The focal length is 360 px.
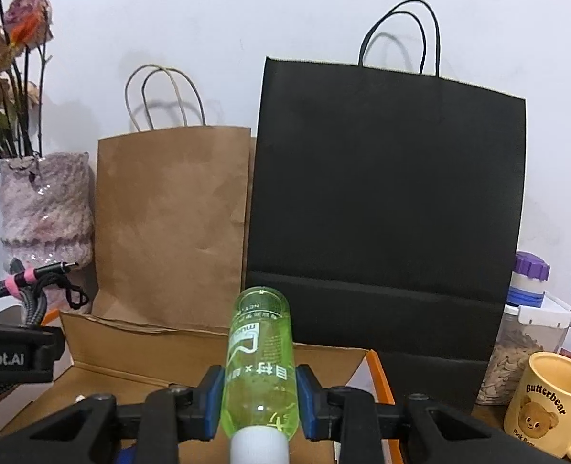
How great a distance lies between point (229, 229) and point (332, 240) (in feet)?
0.38

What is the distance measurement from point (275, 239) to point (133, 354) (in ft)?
0.61

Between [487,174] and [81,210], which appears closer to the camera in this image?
[487,174]

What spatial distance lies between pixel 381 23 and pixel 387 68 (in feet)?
0.21

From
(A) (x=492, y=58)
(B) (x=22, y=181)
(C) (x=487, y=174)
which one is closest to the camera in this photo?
(C) (x=487, y=174)

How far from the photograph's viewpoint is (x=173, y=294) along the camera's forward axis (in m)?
0.37

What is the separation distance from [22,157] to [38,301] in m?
0.26

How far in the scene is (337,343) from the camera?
12.65 inches

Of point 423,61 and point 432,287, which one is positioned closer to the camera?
point 432,287

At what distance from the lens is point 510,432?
264 millimetres

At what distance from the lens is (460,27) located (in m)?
0.36

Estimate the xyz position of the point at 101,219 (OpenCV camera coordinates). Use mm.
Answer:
(-232, -23, 409)

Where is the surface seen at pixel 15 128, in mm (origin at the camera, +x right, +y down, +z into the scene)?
(-330, -147, 338)

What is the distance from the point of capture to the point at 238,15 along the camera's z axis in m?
0.40

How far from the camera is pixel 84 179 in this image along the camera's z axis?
1.299 feet

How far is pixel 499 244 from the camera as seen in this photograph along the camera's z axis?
0.29 metres

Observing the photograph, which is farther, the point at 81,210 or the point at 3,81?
the point at 81,210

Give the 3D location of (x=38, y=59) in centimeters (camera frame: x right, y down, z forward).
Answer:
(-38.2, -30.1, 42.0)

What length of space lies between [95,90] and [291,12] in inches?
11.29

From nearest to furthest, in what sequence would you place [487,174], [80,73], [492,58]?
1. [487,174]
2. [492,58]
3. [80,73]

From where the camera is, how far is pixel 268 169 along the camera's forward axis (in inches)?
12.26

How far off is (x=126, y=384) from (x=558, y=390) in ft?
1.40

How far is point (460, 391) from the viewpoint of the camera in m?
0.31
